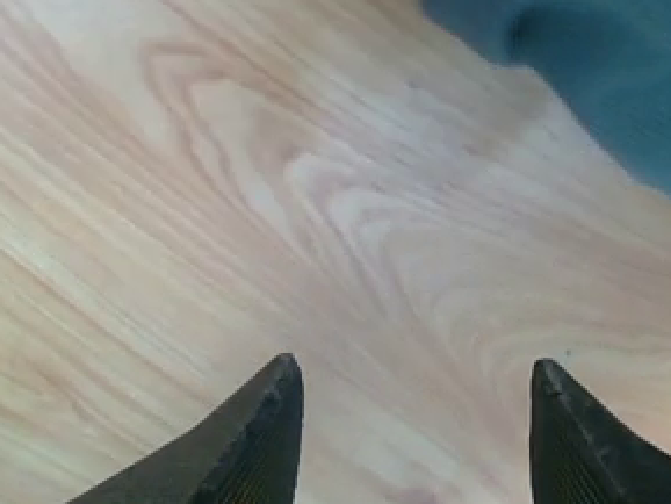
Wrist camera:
Along the camera's viewing axis, pixel (226, 193) is 18.0 centimeters out.
Of pixel (182, 110) and pixel (103, 351), the more distant from the viewpoint is pixel (103, 351).
The scene depth at pixel (319, 117) is 17.0 centimeters.
The distance from pixel (226, 193) to pixel (103, 351) is 5.1 centimeters.
The camera sees pixel (249, 265) at a depth of 19.0 centimeters.
Measured point to point, pixel (182, 110) and pixel (319, 117) are 2.5 centimeters apart.
